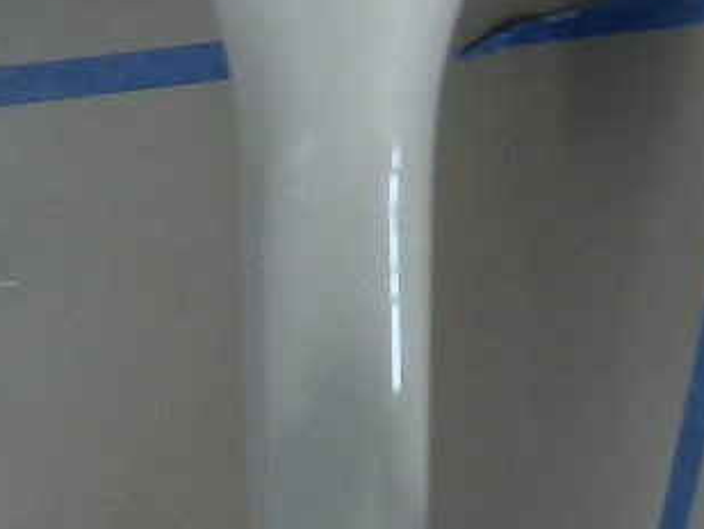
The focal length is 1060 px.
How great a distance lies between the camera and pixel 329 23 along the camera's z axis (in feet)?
0.41

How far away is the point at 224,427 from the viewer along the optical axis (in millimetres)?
313

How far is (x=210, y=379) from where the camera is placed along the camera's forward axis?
0.990 ft

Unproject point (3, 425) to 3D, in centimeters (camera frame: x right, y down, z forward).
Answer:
(-10.1, 4.7, 30.1)

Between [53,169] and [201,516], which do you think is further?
[201,516]

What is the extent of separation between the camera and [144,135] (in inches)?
9.94

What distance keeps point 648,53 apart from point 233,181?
105 millimetres

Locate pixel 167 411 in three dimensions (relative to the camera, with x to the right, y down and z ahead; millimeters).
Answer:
(-54, 43, 306)

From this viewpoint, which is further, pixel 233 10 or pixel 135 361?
pixel 135 361

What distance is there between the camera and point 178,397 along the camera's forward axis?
30.4cm

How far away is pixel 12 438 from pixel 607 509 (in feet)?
0.63

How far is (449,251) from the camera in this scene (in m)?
0.29

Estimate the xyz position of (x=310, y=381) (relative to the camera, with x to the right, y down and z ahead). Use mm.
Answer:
(-5, 15, 134)

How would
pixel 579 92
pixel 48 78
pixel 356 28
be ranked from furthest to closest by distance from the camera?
1. pixel 579 92
2. pixel 48 78
3. pixel 356 28

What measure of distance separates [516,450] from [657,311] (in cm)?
6.3

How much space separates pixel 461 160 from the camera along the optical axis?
27.1 centimetres

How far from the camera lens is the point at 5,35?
0.761 feet

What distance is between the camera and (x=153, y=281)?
279 mm

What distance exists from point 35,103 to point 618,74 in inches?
5.54

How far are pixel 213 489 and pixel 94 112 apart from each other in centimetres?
13.5

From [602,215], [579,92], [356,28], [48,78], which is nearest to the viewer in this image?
[356,28]

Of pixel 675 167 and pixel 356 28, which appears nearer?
pixel 356 28
